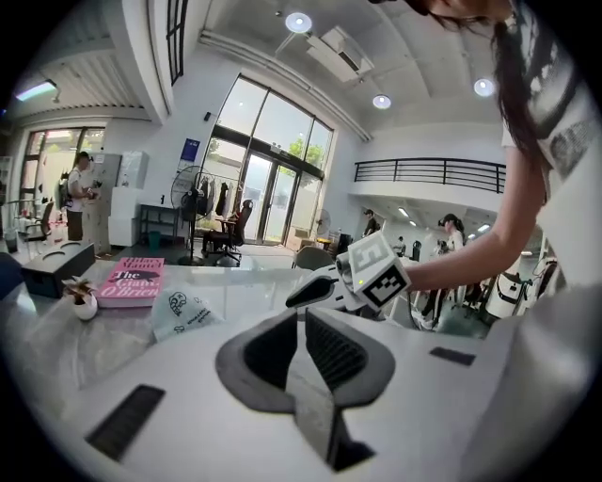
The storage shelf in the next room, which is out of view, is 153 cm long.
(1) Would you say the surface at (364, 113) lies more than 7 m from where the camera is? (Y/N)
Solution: N
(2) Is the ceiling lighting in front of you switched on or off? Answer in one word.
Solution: On
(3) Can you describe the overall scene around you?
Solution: You are in a bright, high-ceilinged indoor workspace with white walls and a raised walkway with a black railing. A table in front of you holds a few objects, and a person stands close by on the right with an arm reaching in. Other people, chairs and a standing fan are further back.
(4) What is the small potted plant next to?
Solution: A pink book
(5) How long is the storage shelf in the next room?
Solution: The storage shelf in the next room is 153 cm long.
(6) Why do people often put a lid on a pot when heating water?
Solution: A lid keeps the heat in, so the water boils faster.
